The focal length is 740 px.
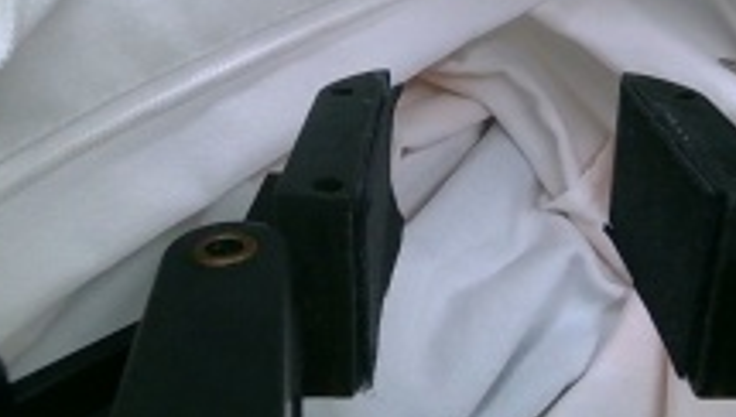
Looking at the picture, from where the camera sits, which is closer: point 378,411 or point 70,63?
point 70,63

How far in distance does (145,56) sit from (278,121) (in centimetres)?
3.4

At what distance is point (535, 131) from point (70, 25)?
13.8cm

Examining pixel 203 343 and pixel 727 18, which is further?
pixel 727 18

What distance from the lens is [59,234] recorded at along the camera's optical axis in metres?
0.154

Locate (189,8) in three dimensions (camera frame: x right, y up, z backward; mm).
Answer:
(-37, 42, -158)

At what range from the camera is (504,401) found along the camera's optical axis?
0.187 metres

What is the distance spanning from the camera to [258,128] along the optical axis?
0.175 m

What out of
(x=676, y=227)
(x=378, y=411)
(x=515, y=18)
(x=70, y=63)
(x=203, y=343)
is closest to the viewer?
(x=203, y=343)

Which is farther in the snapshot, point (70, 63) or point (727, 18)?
point (727, 18)

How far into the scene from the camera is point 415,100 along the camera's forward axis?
227mm

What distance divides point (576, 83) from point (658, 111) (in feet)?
0.422

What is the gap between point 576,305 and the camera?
20.8 centimetres

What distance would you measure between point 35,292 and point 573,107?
155 mm

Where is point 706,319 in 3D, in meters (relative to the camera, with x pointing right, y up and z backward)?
(0.038, -0.013, -0.081)

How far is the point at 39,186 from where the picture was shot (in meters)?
0.149

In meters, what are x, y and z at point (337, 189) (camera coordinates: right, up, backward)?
(-0.003, 0.002, -0.082)

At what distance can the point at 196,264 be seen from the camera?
0.244 feet

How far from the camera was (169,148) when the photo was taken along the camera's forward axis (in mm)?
166

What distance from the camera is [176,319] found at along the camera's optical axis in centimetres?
6.7

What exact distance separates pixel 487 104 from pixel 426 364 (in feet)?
0.282

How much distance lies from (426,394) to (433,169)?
7.2 cm

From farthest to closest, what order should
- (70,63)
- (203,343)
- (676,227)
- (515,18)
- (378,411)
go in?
1. (515,18)
2. (378,411)
3. (70,63)
4. (676,227)
5. (203,343)
